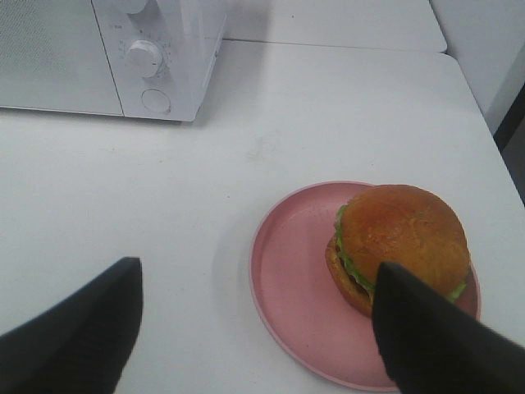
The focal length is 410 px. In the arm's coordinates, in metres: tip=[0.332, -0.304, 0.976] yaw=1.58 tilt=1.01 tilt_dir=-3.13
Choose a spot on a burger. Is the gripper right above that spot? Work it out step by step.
Burger: at (403, 247)
Spot straight below the gripper: below the picture
Error right in the picture ≈ 0.106 m
Error up in the picture ≈ 0.094 m
Picture right, in the arm's axes = (cos(yaw), sin(yaw)) = (cos(1.58), sin(1.58)) = (-0.009, 1.000)
Picture up, in the arm's axes = (-sin(yaw), cos(yaw)) = (-1.000, -0.009)
Move = error right × picture right + error up × picture up = 0.106 × (-0.009, 1.000) + 0.094 × (-1.000, -0.009) = (-0.095, 0.105) m
New position = tip + move = (0.332, -0.304) + (-0.095, 0.105) = (0.237, -0.199) m
Distance to move = √((-0.095)² + 0.105²) = 0.142 m
Lined up (within 0.02 m)? 0.142 ≥ 0.02, so no
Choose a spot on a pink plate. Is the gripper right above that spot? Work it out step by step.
Pink plate: at (288, 286)
Spot straight below the gripper: below the picture
Error right in the picture ≈ 0.030 m
Error up in the picture ≈ 0.103 m
Picture right, in the arm's axes = (cos(yaw), sin(yaw)) = (cos(1.58), sin(1.58)) = (-0.009, 1.000)
Picture up, in the arm's axes = (-sin(yaw), cos(yaw)) = (-1.000, -0.009)
Move = error right × picture right + error up × picture up = 0.030 × (-0.009, 1.000) + 0.103 × (-1.000, -0.009) = (-0.103, 0.029) m
New position = tip + move = (0.332, -0.304) + (-0.103, 0.029) = (0.229, -0.275) m
Distance to move = √((-0.103)² + 0.029²) = 0.107 m
Lined up (within 0.02 m)? 0.107 ≥ 0.02, so no
